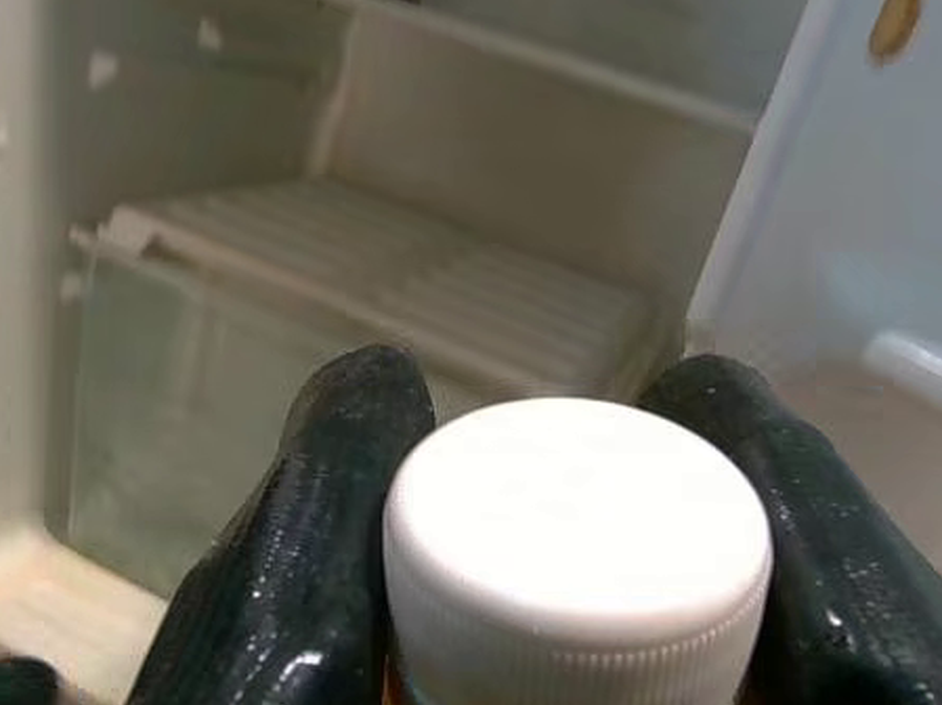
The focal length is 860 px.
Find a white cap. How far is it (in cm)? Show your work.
Location: (575, 550)
Edges: (389, 587), (766, 587)
Span in the image = 766 − 389 = 377 px
Real span ≈ 2.6 cm
Depth = focal length × real span / span in the image = 860 × 2.6 / 377 = 5.9 cm
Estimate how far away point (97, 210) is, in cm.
49.3
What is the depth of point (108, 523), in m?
0.561
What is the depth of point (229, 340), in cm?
49.0
